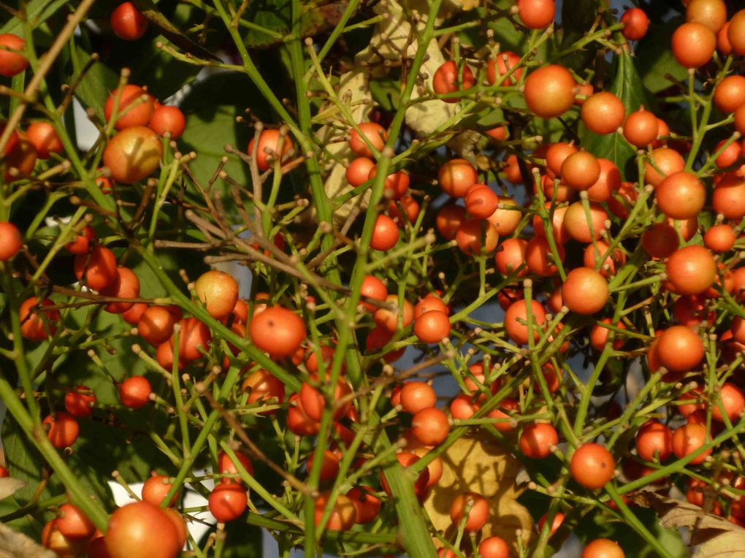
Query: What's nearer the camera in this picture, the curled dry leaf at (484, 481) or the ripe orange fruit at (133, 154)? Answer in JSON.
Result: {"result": "ripe orange fruit"}
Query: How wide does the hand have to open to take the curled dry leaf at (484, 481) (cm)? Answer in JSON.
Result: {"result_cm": 2}
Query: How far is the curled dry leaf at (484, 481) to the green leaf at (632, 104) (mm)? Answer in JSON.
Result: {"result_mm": 70}
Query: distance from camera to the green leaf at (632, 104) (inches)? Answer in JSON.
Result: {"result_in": 7}
